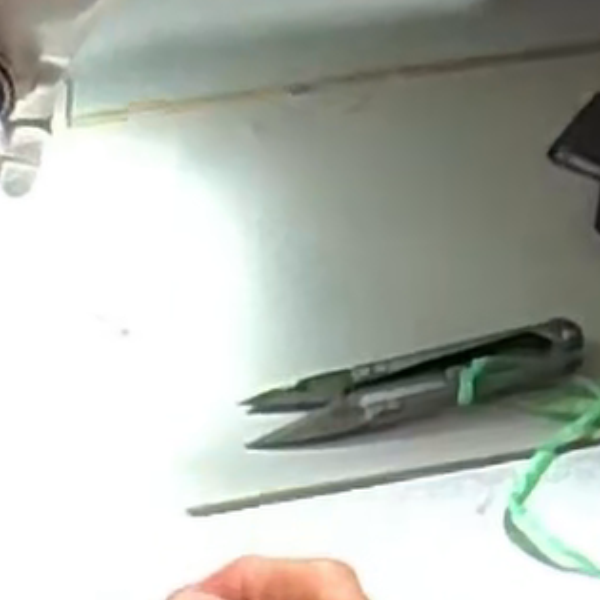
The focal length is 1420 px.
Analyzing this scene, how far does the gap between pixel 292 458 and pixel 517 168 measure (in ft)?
0.448

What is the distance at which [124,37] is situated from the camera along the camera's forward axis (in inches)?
21.11

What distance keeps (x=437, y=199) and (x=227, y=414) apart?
112 mm

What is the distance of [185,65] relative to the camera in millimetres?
530

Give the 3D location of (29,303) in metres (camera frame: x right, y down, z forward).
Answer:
(-0.082, 0.002, 0.444)

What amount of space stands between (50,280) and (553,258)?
0.156 meters

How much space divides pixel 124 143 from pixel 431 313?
123 millimetres

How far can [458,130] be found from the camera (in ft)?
1.609

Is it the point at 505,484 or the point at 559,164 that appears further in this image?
the point at 559,164

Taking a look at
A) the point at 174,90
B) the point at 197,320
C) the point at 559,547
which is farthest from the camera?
the point at 174,90

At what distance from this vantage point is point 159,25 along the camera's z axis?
0.541m

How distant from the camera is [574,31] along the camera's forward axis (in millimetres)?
514

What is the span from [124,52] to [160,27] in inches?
0.71

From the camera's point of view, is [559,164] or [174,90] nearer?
[559,164]

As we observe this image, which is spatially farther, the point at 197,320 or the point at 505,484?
the point at 197,320

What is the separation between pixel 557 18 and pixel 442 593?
0.245 m

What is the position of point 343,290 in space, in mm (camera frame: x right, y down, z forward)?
(14, -3, 453)

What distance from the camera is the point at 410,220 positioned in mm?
467

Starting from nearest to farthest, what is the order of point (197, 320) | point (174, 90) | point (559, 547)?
point (559, 547), point (197, 320), point (174, 90)

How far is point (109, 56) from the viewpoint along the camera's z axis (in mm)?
530

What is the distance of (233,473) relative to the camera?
393 mm

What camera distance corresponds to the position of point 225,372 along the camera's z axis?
429 millimetres

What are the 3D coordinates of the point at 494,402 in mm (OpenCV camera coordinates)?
(55, 29, 403)
